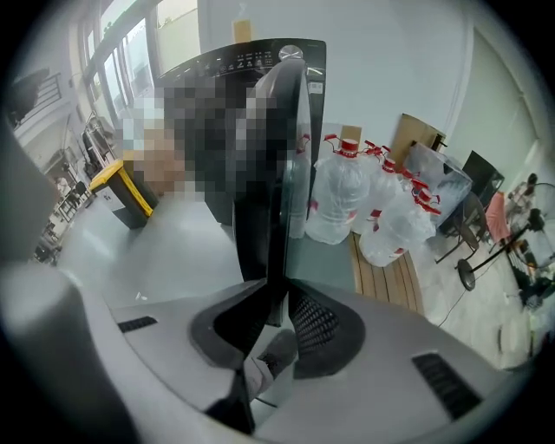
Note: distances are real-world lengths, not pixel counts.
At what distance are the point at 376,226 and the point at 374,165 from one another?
35.6 cm

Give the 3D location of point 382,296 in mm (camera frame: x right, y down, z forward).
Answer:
(613, 474, 602)

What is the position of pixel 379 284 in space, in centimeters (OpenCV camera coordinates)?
(61.1, 41.3, 65.1)

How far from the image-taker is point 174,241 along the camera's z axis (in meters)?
0.79

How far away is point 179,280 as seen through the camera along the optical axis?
630 mm

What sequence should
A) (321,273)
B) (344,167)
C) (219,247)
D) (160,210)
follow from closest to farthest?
(344,167) < (321,273) < (219,247) < (160,210)

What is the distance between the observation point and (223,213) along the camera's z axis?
0.78 meters

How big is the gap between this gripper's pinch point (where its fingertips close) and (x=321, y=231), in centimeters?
64.8

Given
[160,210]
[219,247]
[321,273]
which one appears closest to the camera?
[321,273]

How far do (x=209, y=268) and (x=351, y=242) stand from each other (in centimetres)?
94.1

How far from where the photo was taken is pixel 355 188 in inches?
19.23

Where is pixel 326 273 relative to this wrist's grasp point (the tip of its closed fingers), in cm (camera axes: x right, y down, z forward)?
(25.2, 24.9, 54.8)

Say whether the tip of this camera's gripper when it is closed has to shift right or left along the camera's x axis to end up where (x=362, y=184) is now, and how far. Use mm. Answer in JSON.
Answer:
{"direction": "right", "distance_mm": 342}

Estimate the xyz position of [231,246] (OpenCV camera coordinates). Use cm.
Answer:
(-30.7, 18.0, 77.2)

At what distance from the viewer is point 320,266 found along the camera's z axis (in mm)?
679

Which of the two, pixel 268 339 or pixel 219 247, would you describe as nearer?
pixel 268 339

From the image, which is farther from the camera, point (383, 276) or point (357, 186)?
point (383, 276)

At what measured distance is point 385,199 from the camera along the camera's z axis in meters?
0.63

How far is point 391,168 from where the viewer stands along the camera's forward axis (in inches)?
22.98

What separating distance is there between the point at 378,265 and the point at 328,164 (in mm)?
723

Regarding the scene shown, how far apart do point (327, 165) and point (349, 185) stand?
0.390 ft

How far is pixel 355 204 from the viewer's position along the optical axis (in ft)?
1.78

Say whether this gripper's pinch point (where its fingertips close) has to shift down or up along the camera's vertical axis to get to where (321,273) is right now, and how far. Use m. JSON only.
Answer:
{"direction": "down", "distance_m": 0.248}

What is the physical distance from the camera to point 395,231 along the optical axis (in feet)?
1.75

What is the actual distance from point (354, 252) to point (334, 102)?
1189 mm

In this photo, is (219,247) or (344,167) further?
(219,247)

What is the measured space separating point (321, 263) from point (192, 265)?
76.8 centimetres
